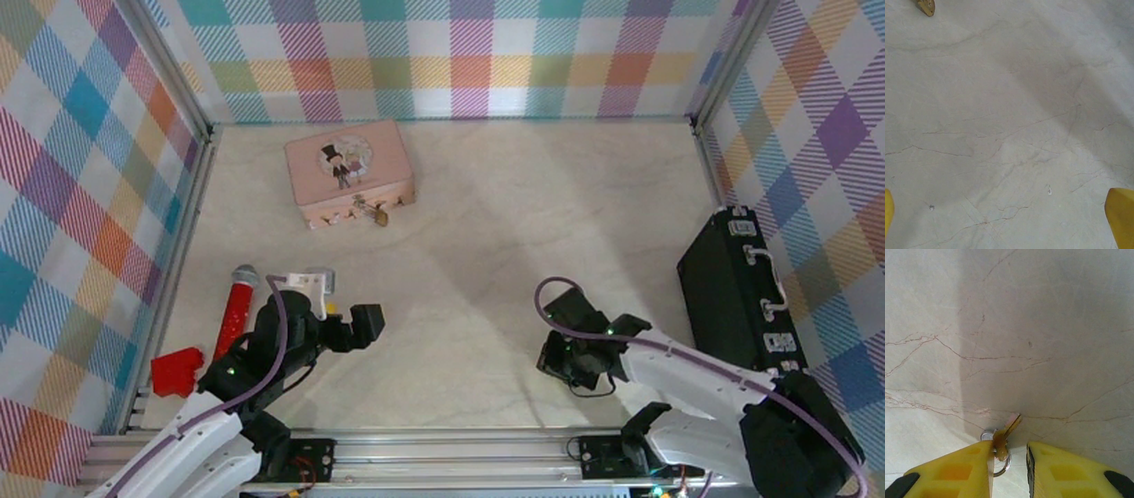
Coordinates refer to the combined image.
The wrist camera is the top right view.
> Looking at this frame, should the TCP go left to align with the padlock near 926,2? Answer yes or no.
yes
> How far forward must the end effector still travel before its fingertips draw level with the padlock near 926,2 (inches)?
9.2 in or so.
